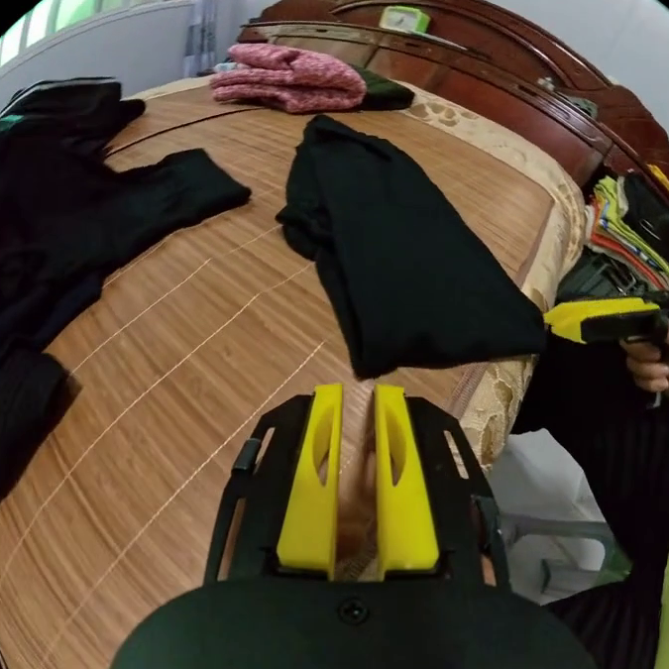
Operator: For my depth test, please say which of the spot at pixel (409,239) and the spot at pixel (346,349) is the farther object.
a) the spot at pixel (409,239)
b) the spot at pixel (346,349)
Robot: a) the spot at pixel (409,239)
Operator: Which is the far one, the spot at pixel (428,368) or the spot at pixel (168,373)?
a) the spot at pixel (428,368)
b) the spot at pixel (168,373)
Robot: a) the spot at pixel (428,368)
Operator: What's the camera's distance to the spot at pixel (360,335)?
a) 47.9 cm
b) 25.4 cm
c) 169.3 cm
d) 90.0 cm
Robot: b) 25.4 cm
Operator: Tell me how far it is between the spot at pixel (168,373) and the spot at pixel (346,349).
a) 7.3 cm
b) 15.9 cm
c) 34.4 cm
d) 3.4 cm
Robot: b) 15.9 cm
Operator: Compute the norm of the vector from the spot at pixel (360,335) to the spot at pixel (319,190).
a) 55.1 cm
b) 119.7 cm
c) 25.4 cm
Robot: c) 25.4 cm
